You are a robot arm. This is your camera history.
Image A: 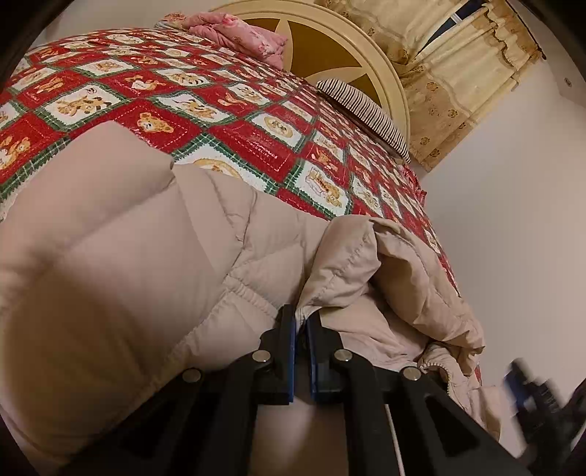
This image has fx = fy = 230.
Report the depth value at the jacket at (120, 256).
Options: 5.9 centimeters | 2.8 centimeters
5.9 centimeters

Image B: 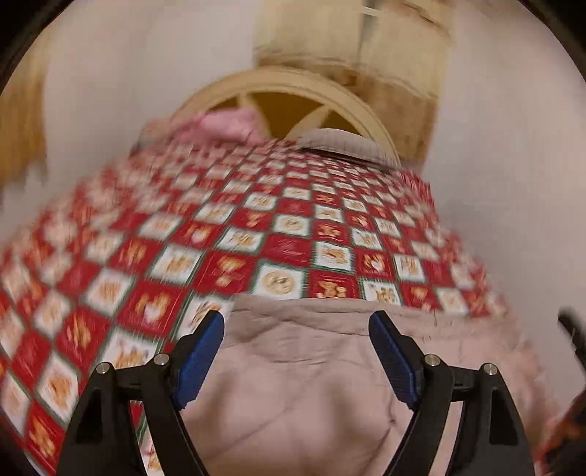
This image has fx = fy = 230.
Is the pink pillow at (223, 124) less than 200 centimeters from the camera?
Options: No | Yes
Yes

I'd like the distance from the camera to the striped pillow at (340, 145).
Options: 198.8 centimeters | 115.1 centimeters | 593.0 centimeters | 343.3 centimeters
115.1 centimeters

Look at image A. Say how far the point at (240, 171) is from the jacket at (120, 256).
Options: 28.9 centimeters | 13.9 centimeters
13.9 centimeters

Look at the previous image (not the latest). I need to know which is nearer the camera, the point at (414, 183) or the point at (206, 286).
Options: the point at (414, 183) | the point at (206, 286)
the point at (206, 286)

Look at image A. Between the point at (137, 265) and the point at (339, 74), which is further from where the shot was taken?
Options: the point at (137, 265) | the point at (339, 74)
the point at (339, 74)

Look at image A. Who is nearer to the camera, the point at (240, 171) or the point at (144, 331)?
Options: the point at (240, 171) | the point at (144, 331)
the point at (144, 331)

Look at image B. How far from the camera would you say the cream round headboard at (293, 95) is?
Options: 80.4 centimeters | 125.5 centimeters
125.5 centimeters

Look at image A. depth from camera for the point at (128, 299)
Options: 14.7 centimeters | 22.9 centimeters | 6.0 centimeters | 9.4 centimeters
6.0 centimeters

